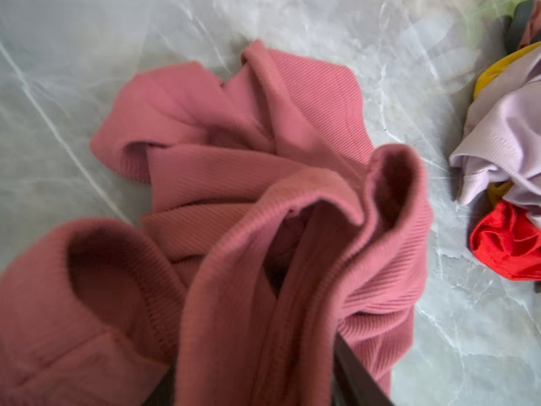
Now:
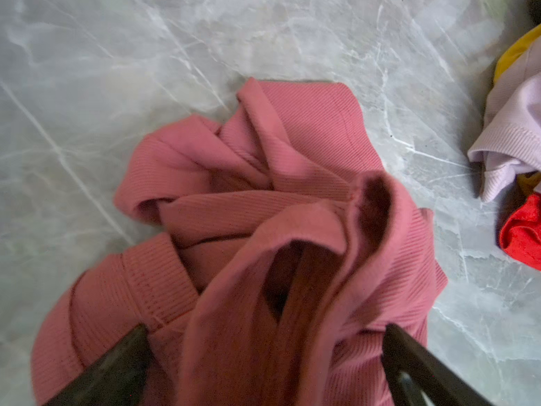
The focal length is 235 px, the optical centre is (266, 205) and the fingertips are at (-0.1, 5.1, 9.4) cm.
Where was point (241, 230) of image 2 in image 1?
[244, 193]
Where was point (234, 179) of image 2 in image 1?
[234, 142]
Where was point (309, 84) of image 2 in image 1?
[315, 61]
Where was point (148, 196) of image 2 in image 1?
[139, 137]
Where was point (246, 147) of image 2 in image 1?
[249, 110]
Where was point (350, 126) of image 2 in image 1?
[350, 112]
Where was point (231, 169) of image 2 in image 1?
[233, 128]
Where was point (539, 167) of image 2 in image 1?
[513, 175]
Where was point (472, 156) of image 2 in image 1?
[454, 160]
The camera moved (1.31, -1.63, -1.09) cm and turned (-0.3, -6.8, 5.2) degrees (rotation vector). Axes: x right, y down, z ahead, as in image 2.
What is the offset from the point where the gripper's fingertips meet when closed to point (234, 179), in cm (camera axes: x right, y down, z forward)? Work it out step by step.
Match in image 1: (234, 142)
Lens distortion: small, but non-square pixels can throw off triangulation
Depth by eye: about 13.6 cm
Right of the camera = (x - centre x) * depth / focal length = (234 - 266) * 13.6 / 235 = -1.9 cm
Down from the camera = (y - centre y) * depth / focal length = (179 - 205) * 13.6 / 235 = -1.5 cm
Offset = (right, down, depth) - fingertips = (-1.9, -1.5, 13.6) - (-0.1, 5.1, 9.4) = (-1.8, -6.6, 4.2) cm
Would the fingertips close on that exact spot? no
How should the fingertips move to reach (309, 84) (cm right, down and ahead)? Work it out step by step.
Match in image 1: (315, 61)
Lens distortion: small
Without the rotation = (315, 61) rotated by (0.3, 6.8, -5.2) degrees = (331, 50)
Parallax in y = 50 - 84 = -34 px
Pixels from centre = 50 - 205 = -155 px
Depth = (focal length * move down - pixels from centre * move ahead) / parallax = (235 * (-1.63) - (-155) * (-1.09)) / (-34) = (-383.05 - 168.95) / (-34) = -552 / (-34) = 16.2 cm
Right of the camera: about 3.0 cm
Down from the camera: about -7.8 cm
Offset = (right, down, depth) - fingertips = (3.0, -7.8, 16.2) - (-0.1, 5.1, 9.4) = (3.1, -12.9, 6.8) cm
Would the fingertips close on that exact spot? no
